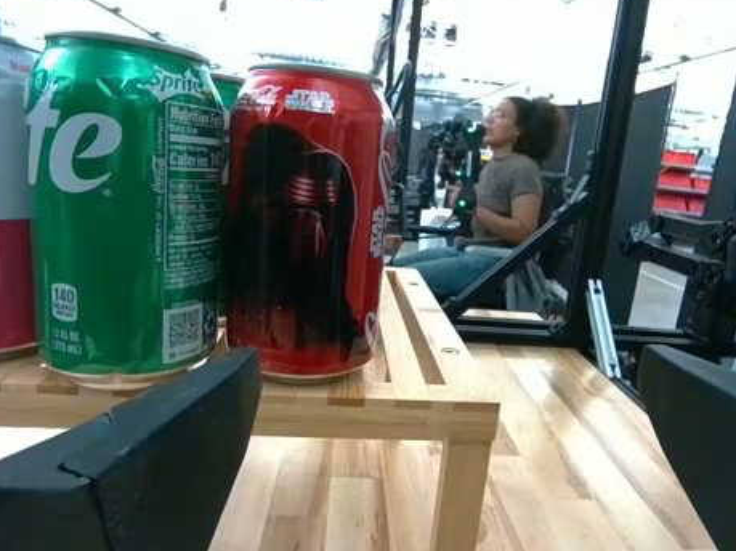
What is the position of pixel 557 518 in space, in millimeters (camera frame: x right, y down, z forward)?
(149, 192, 395)

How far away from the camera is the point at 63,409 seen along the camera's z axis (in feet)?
0.666

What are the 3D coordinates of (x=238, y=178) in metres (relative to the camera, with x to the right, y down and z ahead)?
(-0.048, -0.036, 0.199)

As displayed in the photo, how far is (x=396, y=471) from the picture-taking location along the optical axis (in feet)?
1.467

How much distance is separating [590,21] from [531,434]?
4.964m

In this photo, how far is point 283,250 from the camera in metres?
0.194

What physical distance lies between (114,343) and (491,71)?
16.856 feet

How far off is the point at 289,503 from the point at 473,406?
0.803 ft

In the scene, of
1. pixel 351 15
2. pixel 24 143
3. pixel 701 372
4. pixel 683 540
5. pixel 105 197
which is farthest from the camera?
pixel 351 15

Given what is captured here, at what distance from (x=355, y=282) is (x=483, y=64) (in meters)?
5.096

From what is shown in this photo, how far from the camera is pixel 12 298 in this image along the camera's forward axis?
20.7 centimetres

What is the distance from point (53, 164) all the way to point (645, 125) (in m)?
3.808

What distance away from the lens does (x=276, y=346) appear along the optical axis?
204 mm

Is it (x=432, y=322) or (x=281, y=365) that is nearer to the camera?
(x=281, y=365)

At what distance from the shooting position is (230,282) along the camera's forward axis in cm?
21.5

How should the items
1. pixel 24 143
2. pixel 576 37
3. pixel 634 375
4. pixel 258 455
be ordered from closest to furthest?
pixel 24 143
pixel 258 455
pixel 634 375
pixel 576 37

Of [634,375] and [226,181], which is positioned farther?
[634,375]

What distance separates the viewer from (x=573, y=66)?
4.603 metres

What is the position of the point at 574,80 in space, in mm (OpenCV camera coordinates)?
(1901, -1790, 4640)

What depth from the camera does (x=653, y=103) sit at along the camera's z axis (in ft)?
10.714

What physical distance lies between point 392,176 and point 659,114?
374.8cm

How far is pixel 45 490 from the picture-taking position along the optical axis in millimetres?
55

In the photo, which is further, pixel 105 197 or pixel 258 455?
pixel 258 455
